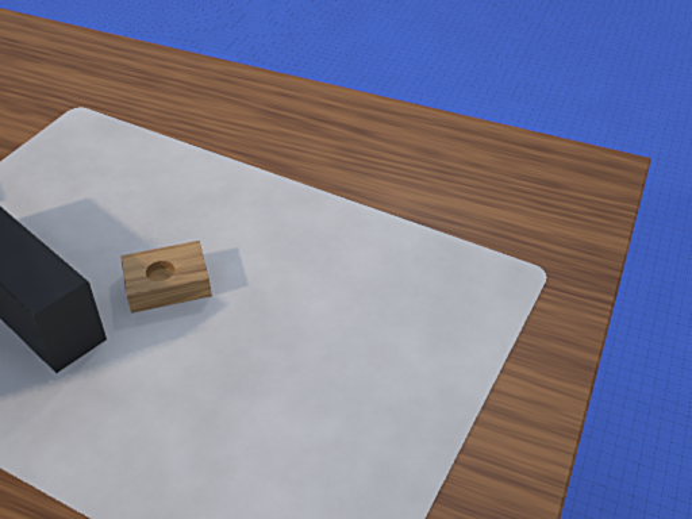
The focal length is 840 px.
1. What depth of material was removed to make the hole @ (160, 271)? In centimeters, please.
0.8 cm
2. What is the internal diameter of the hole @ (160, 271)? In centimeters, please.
2.2 cm
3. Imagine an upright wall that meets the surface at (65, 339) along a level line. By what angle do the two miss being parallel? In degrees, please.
0°
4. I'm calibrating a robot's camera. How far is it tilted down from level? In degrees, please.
45°
